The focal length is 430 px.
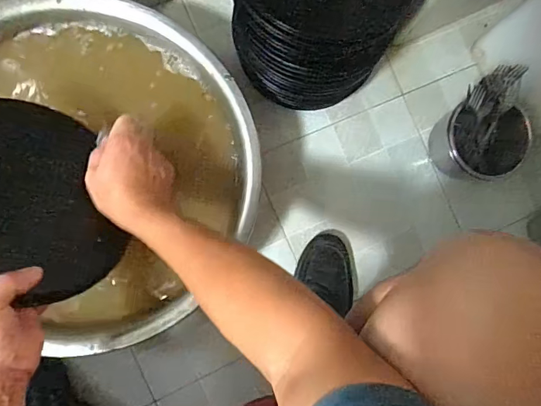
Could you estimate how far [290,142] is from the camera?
739mm

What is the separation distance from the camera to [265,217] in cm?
73.4

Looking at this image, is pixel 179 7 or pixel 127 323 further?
pixel 179 7

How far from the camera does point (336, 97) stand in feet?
2.432

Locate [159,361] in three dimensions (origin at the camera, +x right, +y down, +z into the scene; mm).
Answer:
(-178, 256, 705)

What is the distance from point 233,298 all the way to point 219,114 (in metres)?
0.321

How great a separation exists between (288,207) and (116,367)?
38.0 centimetres

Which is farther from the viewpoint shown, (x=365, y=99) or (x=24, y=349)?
(x=365, y=99)

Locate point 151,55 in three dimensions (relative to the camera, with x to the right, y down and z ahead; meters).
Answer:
(-0.168, -0.209, 0.615)

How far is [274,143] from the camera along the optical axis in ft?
2.410

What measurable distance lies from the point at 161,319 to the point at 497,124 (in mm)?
595

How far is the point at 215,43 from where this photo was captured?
77.1 cm

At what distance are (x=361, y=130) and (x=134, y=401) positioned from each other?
586mm

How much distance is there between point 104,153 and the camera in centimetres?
48.5

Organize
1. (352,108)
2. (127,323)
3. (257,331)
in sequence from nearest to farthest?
(257,331) → (127,323) → (352,108)

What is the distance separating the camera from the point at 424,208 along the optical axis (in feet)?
2.598

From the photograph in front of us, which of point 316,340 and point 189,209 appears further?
point 189,209

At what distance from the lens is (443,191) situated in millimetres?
763

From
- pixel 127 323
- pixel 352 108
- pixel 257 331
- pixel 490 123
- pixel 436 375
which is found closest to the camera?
pixel 436 375

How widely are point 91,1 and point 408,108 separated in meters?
0.537

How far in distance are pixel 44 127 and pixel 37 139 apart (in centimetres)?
1.5

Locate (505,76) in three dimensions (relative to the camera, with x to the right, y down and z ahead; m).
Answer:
(0.358, -0.193, 0.636)

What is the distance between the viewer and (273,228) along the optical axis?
734 mm
